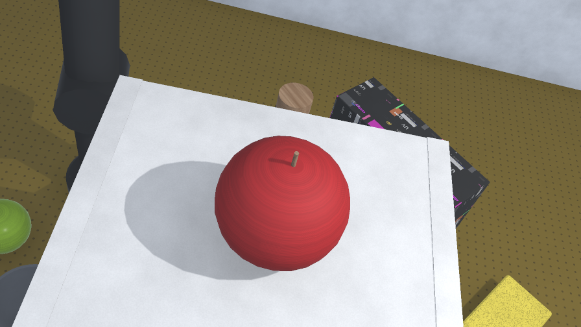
front-most of point (13, 217), point (463, 101): Point (13, 217).
farthest of point (144, 154) and point (513, 231): Point (513, 231).
closer one (point (272, 8), point (12, 216)): Point (12, 216).
camera depth of point (362, 121): 24.7 in.
d(point (272, 8), point (12, 216)): 22.7 in.
est. distance point (13, 217) to point (144, 154): 14.3 in.
